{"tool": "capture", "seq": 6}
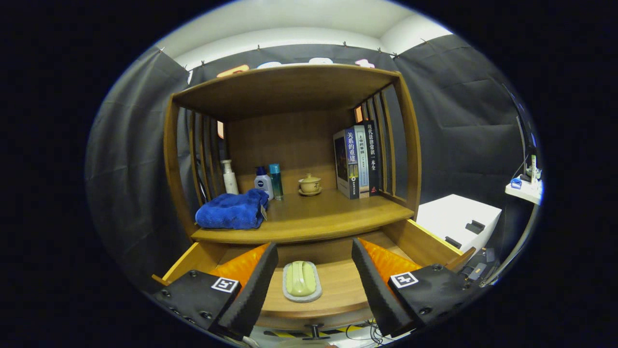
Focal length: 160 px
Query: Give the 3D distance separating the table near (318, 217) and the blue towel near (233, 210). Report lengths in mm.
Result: 190 mm
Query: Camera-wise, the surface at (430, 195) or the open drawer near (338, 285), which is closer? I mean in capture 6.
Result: The open drawer near (338, 285)
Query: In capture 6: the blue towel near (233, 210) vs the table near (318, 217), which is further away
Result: The table
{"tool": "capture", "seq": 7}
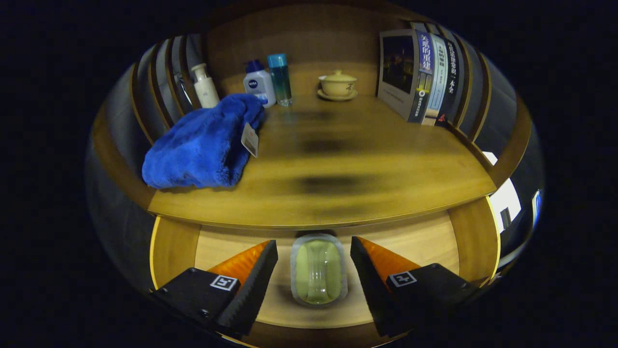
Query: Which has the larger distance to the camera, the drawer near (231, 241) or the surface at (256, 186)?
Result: The drawer near (231, 241)
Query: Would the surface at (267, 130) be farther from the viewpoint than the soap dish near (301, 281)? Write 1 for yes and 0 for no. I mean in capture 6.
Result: 1
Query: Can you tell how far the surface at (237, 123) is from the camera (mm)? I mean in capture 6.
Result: 532 mm
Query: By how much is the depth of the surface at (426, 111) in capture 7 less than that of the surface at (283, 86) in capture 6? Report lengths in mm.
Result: 115 mm
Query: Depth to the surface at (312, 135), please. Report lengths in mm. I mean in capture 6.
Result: 573 mm
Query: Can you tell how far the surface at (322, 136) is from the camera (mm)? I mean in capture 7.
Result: 199 mm
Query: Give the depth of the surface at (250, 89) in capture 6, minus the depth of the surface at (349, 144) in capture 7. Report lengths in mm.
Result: 104 mm
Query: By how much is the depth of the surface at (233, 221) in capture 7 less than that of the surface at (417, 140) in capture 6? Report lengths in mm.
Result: 142 mm
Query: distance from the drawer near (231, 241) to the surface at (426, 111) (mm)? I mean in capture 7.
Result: 411 mm
